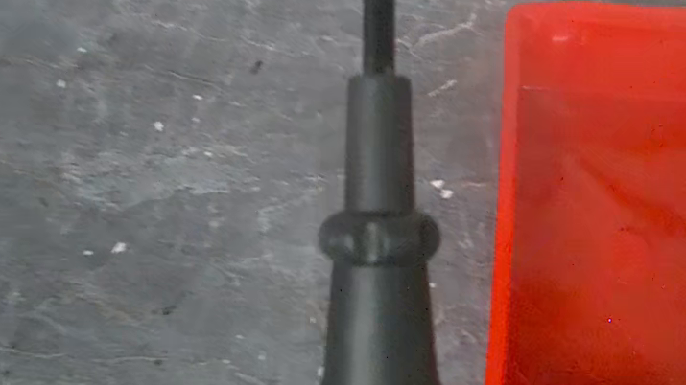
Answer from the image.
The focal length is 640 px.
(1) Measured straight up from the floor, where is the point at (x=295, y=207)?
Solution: 0.000 m
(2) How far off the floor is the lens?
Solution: 0.309 m
